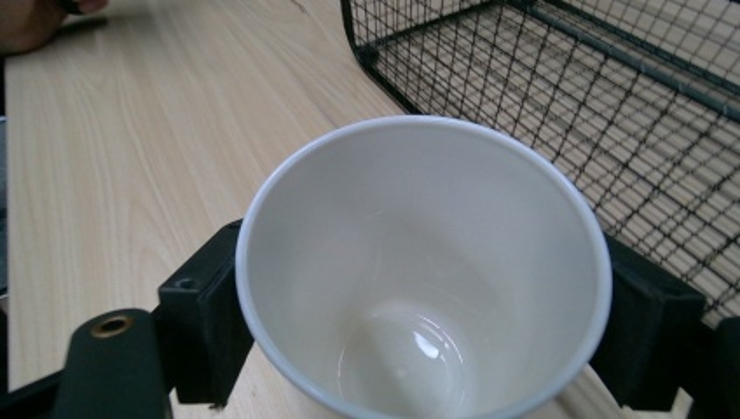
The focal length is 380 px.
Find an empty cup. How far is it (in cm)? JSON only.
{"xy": [419, 262], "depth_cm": 10.8}
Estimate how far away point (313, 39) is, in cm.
34.3
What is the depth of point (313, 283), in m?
0.093
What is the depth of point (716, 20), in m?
0.320
